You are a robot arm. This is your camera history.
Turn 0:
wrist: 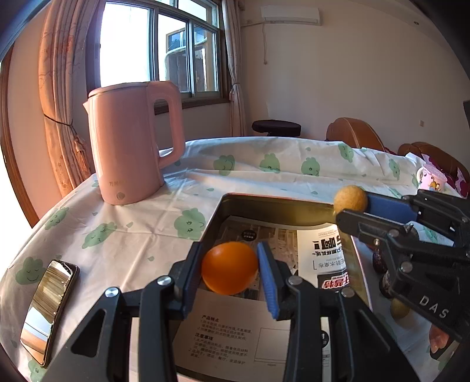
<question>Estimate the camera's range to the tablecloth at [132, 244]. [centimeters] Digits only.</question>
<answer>20.8</answer>
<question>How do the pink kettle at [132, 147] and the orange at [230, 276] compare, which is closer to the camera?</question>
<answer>orange</answer>
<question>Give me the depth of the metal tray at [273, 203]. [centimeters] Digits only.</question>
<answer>21.7</answer>
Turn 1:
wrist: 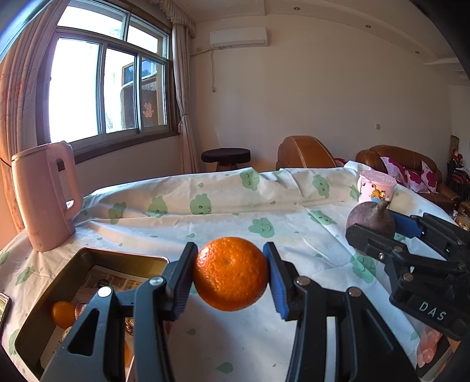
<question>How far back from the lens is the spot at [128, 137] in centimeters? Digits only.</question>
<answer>139.8</answer>
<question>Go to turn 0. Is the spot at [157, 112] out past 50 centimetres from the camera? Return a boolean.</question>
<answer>True</answer>
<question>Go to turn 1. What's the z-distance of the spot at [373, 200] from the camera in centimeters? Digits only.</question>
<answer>31.1</answer>
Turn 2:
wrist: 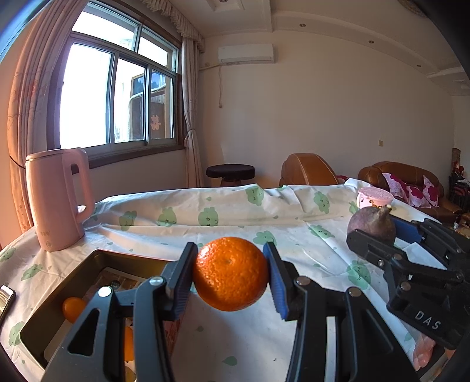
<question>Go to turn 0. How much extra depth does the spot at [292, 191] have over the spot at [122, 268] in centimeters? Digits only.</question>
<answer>11.7</answer>
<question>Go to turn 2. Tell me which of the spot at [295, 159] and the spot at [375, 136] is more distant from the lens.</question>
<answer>spot at [375, 136]</answer>
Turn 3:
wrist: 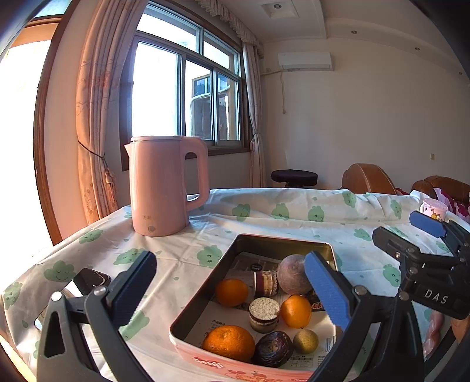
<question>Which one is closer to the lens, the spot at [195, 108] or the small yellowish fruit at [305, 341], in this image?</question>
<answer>small yellowish fruit at [305, 341]</answer>
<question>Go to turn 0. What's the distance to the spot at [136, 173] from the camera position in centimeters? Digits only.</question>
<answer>28.4</answer>
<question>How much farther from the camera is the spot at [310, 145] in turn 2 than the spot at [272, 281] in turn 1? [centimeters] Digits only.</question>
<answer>216.0</answer>
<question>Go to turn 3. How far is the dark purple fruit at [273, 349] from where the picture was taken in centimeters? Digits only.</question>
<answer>11.2</answer>
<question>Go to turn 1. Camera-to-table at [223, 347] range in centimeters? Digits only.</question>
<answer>12.5</answer>
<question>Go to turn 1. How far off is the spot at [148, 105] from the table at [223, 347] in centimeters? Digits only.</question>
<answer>220.5</answer>
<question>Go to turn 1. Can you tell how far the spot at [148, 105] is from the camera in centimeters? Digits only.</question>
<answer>170.3</answer>
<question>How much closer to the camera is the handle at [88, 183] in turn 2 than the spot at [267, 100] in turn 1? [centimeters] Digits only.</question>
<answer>181.7</answer>
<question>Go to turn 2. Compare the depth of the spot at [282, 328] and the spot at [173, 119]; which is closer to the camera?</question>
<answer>spot at [282, 328]</answer>
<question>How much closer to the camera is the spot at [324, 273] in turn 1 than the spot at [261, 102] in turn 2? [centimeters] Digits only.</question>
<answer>200.9</answer>
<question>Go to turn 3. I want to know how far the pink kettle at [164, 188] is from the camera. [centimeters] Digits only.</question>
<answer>35.9</answer>
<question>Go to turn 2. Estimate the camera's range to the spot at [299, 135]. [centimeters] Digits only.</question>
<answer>224.0</answer>
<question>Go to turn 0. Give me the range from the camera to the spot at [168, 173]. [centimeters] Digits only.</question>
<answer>38.4</answer>
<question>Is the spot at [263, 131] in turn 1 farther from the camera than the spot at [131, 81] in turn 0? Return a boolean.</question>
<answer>True</answer>
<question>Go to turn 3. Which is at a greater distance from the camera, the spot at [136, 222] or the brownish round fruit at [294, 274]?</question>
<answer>spot at [136, 222]</answer>
